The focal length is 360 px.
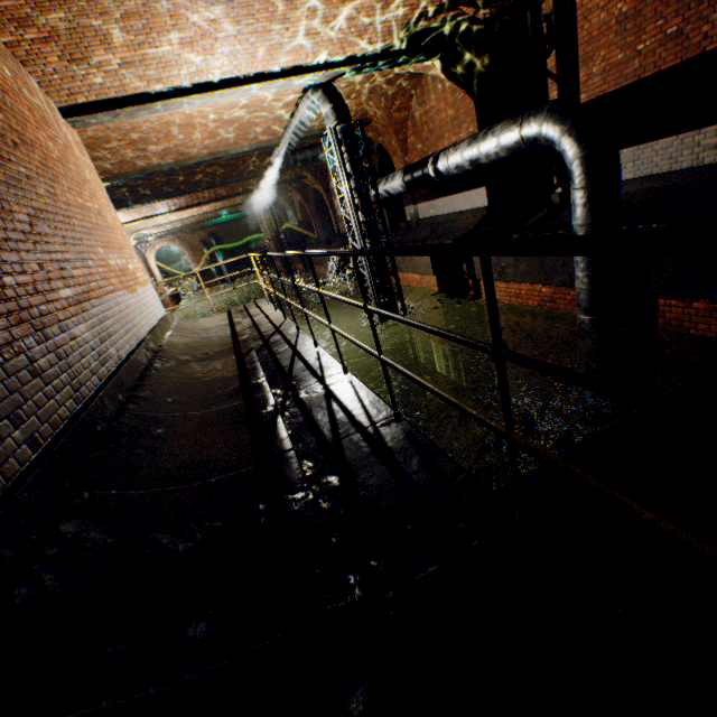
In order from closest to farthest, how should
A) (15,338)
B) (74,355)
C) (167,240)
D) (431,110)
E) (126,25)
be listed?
1. (15,338)
2. (74,355)
3. (126,25)
4. (431,110)
5. (167,240)

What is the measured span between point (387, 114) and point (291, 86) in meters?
5.61

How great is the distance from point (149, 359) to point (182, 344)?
106 centimetres

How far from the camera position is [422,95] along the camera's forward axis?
11.4 meters

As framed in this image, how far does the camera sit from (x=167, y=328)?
22.8ft

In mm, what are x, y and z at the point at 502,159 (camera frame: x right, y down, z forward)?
(2627, -3629, 6543)

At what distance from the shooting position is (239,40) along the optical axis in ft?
19.6

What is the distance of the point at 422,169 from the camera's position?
8.44 meters

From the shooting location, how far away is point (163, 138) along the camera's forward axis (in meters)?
9.57

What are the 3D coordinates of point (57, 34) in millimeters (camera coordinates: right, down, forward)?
(-4018, -4333, 4789)

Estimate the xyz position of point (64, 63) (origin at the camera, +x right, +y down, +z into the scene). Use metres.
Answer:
(-4.32, -4.33, 5.26)

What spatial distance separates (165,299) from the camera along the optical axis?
24.2 metres

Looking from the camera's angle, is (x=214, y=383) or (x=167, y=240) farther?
(x=167, y=240)

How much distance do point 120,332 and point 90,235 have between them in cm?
157

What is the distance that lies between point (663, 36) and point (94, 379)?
952 centimetres

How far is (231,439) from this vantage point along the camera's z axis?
293cm

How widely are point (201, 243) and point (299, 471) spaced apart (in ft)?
136

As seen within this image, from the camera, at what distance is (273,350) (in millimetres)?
5477

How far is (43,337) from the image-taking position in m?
2.84

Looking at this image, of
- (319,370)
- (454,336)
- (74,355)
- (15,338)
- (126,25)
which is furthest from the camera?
(126,25)

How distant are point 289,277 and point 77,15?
67.7 feet

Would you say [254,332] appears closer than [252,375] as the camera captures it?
No

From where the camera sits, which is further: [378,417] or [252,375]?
[252,375]
